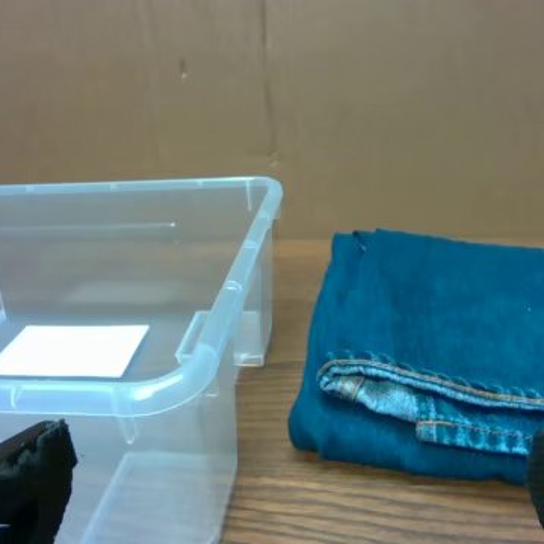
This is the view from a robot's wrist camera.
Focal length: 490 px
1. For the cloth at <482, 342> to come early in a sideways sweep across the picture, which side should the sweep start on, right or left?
right
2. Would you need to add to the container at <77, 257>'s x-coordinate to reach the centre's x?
yes
